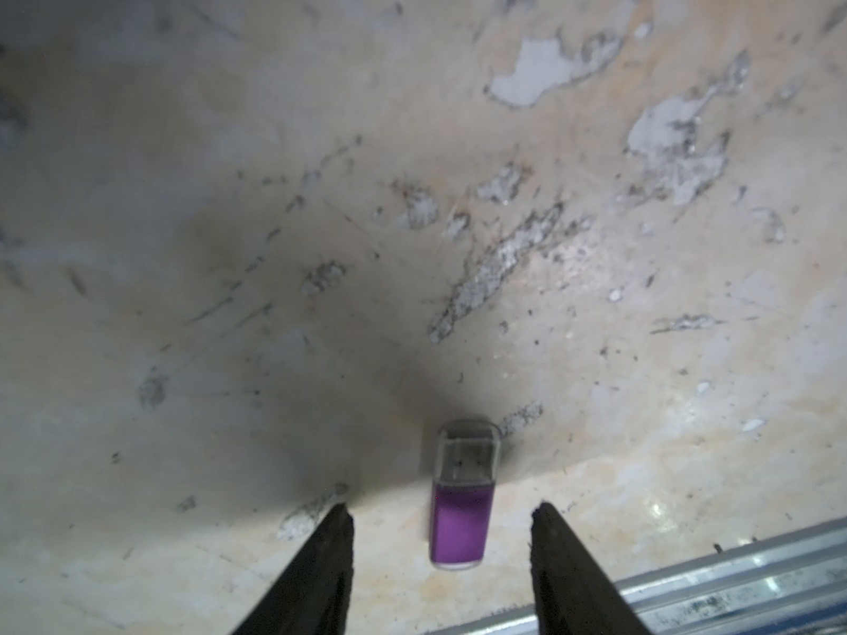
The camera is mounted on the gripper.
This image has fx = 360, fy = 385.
Seen from the camera, the purple usb flash drive near x=470, y=437 lies at a depth of 92 mm.
In reality, the purple usb flash drive near x=470, y=437 is 17 mm wide.
